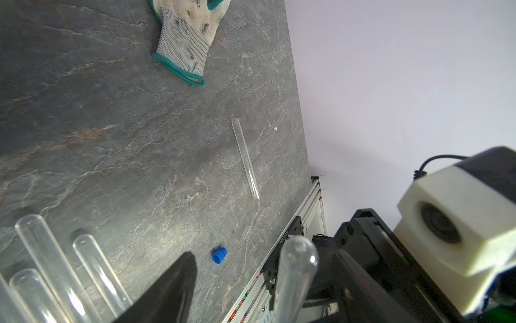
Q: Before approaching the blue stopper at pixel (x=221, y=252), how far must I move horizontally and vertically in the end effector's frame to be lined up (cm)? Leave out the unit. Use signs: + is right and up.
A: [-5.8, -15.0]
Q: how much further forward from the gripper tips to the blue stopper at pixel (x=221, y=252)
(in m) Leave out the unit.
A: 0.120
